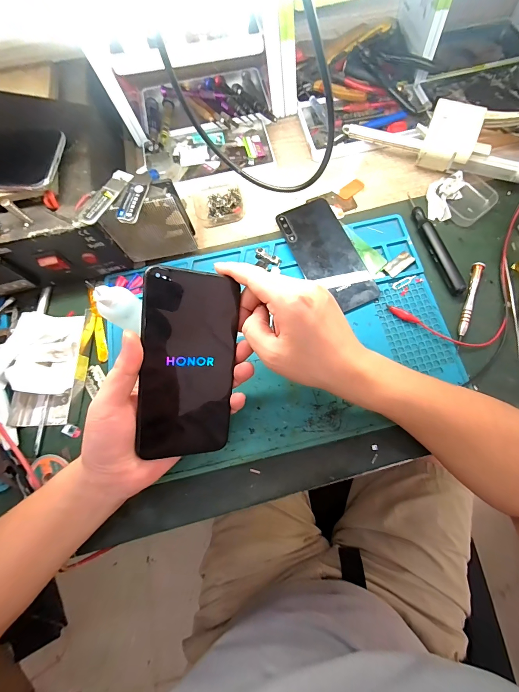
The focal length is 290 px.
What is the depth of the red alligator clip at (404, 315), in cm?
33.2
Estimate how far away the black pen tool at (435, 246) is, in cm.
35.5
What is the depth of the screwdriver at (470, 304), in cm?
33.5
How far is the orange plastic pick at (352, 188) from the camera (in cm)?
39.5
